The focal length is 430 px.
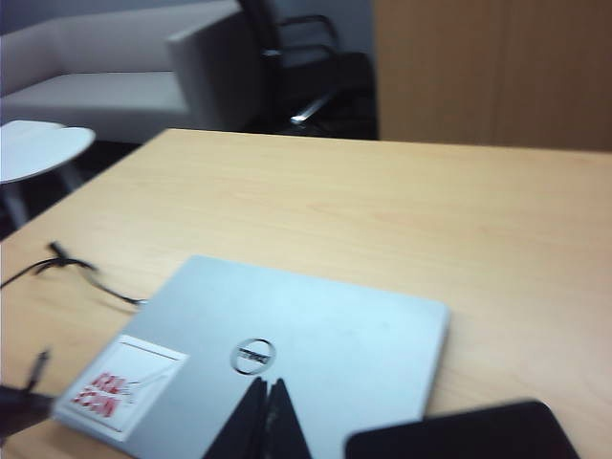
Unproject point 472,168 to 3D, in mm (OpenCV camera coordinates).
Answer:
(243, -89, 657)

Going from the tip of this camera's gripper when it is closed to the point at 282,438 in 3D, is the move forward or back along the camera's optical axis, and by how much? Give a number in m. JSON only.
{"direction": "back", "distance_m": 0.017}

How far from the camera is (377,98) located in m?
2.002

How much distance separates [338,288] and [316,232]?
136 mm

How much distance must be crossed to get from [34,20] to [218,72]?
84.01 inches

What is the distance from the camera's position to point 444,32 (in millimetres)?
1720

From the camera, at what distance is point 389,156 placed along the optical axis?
0.729 m

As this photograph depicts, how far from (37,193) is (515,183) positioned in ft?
7.242

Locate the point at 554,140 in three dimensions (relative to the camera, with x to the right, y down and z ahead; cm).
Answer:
(99.4, -36.0, 179.1)

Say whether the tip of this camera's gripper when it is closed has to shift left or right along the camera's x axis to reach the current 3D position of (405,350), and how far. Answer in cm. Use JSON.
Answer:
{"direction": "right", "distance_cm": 9.4}

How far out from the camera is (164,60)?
2666 mm

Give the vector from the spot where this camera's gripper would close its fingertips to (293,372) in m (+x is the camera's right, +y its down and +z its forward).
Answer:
(-0.008, 0.093, 0.298)

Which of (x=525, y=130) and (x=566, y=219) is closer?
(x=566, y=219)

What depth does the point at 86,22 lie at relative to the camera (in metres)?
2.774

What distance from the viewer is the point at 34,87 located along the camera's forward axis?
113.57 inches

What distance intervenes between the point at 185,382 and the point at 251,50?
2274 millimetres

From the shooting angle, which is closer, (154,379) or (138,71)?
(154,379)

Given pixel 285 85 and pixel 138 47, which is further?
pixel 138 47

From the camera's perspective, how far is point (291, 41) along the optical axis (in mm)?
2479

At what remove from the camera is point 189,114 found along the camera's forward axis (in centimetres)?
214.2

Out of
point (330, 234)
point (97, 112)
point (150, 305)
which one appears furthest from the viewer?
point (97, 112)

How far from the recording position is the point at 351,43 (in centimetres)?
238.9

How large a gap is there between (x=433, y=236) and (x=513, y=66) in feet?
4.765

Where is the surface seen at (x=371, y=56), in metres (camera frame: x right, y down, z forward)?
(0.326, -0.931, 2.373)

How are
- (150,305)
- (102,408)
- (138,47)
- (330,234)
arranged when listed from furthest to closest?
(138,47)
(330,234)
(150,305)
(102,408)

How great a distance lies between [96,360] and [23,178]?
170.3cm

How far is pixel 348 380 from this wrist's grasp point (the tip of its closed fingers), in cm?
30.1
